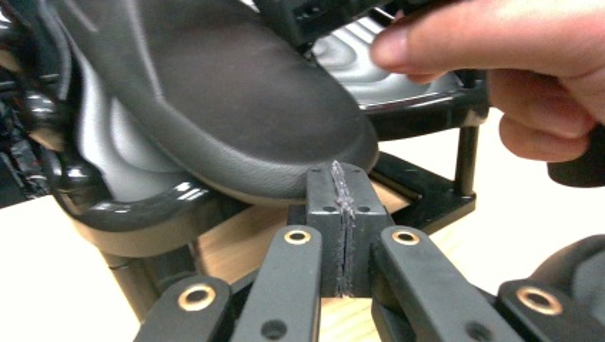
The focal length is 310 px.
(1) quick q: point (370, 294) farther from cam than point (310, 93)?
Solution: nope
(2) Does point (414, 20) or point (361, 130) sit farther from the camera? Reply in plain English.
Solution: Comparing point (414, 20) with point (361, 130), the object at greater depth is point (361, 130).
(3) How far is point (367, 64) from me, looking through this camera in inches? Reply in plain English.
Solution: The scene depth at point (367, 64) is 9.5 in.
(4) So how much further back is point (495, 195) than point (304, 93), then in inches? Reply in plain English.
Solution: How much farther point (495, 195) is than point (304, 93) from the camera: 4.6 in.
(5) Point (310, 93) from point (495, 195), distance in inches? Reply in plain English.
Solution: A string stretched from point (310, 93) to point (495, 195) would measure 8.5 in.
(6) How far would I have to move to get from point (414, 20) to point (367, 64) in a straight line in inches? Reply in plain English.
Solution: Straight-line distance, point (414, 20) to point (367, 64): 5.7 in.
